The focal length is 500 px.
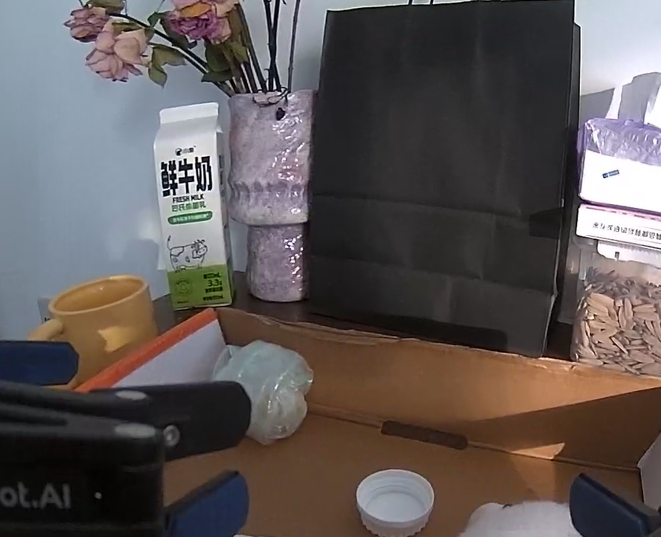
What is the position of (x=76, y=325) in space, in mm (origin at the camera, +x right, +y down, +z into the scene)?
(-206, 36, 361)

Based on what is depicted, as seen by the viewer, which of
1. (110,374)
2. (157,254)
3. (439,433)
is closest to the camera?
(110,374)

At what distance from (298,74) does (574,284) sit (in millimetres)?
430

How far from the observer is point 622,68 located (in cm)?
41.3

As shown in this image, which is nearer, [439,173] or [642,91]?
[642,91]

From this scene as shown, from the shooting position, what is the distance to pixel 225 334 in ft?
1.18

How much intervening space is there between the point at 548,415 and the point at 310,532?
0.16 metres

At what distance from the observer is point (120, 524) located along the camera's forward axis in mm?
67

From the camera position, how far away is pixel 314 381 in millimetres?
337

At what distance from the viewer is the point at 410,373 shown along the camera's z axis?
0.30m

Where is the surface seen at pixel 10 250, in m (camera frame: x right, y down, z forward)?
(-0.932, -0.096, 1.223)

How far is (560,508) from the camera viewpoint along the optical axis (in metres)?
0.18

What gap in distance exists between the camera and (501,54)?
387 millimetres

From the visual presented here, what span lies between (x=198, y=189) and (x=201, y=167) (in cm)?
2.4

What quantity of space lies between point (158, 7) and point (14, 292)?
982mm

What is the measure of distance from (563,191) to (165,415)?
0.37 metres

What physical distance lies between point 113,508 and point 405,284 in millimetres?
429

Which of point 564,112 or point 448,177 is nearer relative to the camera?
point 564,112

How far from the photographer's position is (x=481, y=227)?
430 mm

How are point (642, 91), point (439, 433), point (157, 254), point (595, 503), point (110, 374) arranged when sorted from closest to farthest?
1. point (595, 503)
2. point (110, 374)
3. point (439, 433)
4. point (642, 91)
5. point (157, 254)

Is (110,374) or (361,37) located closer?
(110,374)

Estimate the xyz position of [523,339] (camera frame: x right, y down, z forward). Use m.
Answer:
(0.174, 0.062, 0.422)

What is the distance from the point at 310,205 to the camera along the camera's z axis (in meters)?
0.53
